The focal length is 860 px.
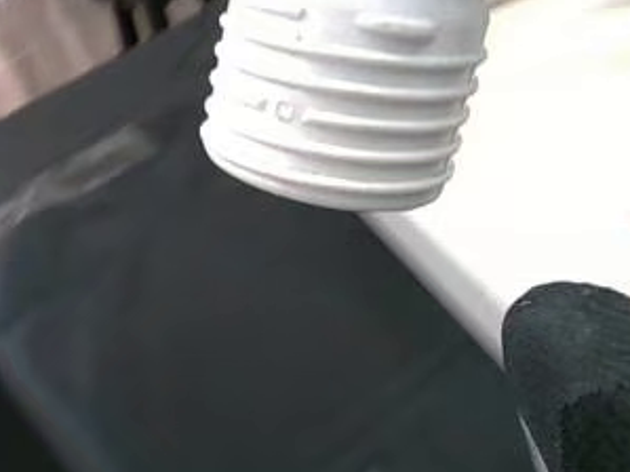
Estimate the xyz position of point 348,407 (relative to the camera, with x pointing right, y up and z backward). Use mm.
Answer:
(12, -66, -336)

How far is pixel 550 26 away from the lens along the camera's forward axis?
464mm

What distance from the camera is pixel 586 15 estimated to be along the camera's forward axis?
0.460m

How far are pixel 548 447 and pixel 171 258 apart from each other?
0.373m

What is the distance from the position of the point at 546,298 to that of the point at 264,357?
280 millimetres

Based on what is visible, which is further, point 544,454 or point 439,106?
point 439,106

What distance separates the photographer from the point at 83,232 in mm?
508

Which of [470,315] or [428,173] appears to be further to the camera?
[470,315]

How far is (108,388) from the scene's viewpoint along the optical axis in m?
0.380

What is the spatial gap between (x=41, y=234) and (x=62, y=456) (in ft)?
0.665

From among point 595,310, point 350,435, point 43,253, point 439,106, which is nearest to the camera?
point 595,310

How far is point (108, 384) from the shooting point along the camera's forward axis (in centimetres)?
38.3

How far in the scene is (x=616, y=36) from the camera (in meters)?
0.448

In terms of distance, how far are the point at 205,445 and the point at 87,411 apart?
2.60 inches

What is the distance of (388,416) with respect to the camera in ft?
1.073

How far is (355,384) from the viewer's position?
13.57 inches

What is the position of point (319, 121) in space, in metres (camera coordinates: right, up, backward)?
(0.001, 0.020, -0.157)

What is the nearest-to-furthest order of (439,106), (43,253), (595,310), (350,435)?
1. (595,310)
2. (439,106)
3. (350,435)
4. (43,253)

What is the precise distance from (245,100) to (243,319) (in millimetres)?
243

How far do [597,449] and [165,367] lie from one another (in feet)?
1.030

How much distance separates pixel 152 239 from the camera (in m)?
0.476

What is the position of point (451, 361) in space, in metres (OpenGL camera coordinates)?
(0.051, -0.048, -0.341)
